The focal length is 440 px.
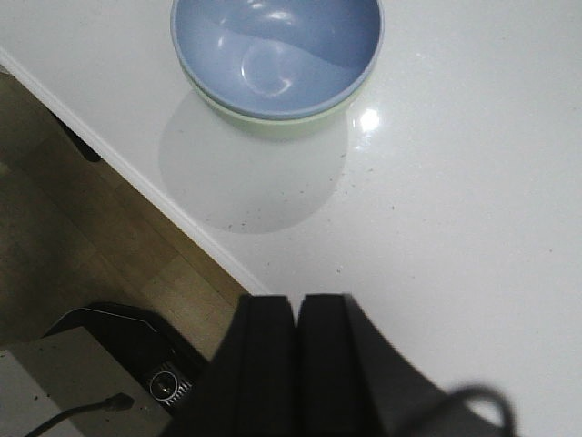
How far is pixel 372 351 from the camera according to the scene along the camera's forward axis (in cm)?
8.4

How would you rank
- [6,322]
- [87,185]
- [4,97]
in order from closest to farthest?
[6,322] → [87,185] → [4,97]

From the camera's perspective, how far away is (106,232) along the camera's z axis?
115.5 centimetres

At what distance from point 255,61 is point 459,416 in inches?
12.33

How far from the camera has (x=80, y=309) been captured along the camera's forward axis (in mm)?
990

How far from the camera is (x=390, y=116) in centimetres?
33.8

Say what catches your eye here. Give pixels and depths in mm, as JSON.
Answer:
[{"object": "green bowl", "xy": [273, 125], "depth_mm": 277}]

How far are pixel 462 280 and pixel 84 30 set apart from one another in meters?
0.353

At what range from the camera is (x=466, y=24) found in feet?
1.205

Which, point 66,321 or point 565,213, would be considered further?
point 66,321

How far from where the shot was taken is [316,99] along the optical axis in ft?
1.069

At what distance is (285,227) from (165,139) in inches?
4.45

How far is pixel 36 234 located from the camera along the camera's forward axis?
115.9 centimetres

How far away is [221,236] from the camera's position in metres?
0.306

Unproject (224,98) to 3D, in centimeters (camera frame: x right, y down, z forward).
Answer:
(-4.2, -6.6, 26.5)

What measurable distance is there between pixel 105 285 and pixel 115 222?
16.3 cm

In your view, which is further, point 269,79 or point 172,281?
point 172,281

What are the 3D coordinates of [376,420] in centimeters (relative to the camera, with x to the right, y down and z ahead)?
(1.3, 3.3, 7.0)
